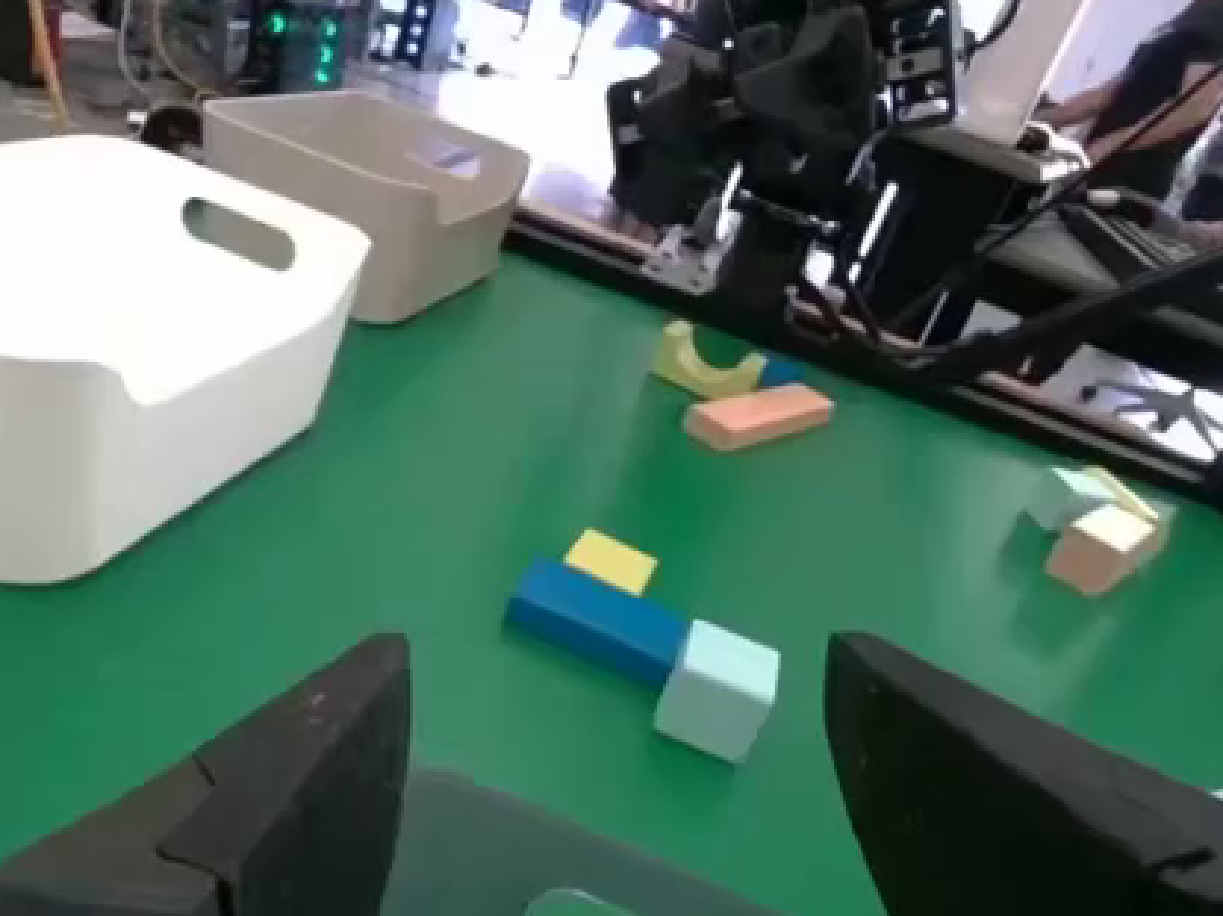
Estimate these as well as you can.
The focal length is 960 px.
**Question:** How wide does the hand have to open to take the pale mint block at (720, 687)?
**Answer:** 0.031 m

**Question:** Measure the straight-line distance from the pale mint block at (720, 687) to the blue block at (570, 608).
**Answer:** 0.061 m

